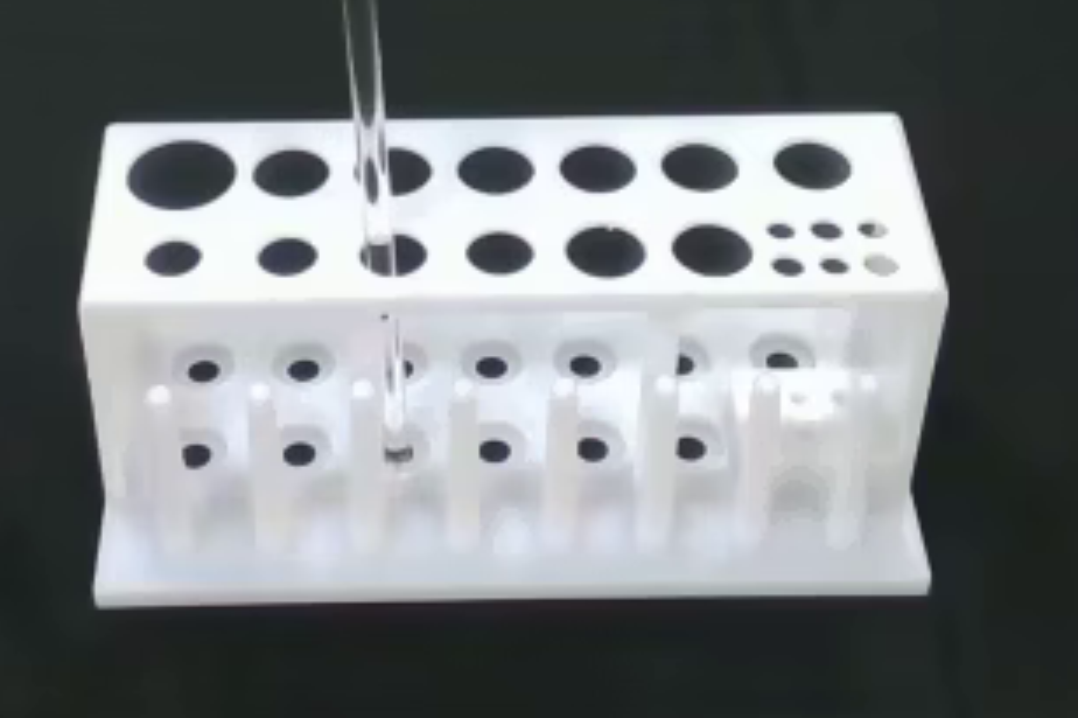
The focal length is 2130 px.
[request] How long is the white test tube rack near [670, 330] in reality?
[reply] 22.6 cm
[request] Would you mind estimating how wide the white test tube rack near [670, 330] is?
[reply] 13.1 cm
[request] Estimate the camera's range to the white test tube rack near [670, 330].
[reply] 56.4 cm
